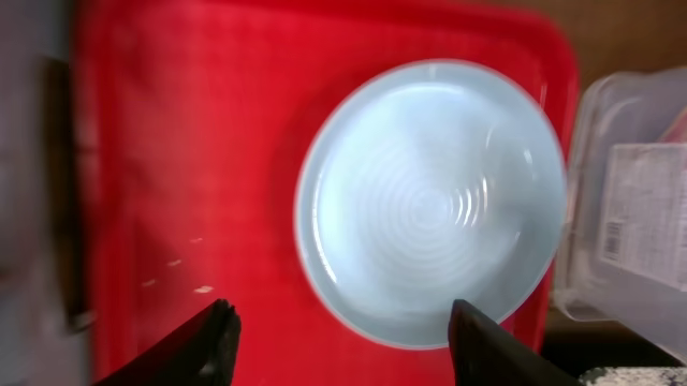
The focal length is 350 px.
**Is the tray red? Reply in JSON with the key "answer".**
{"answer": "yes"}

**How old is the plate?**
The photo can't show how old the plate is.

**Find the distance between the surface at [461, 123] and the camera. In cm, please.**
23.5

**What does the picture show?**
A pale blue plate sits in a red tray, with a clear plastic container bearing a white label to the right and two dark gripper fingers at the bottom.

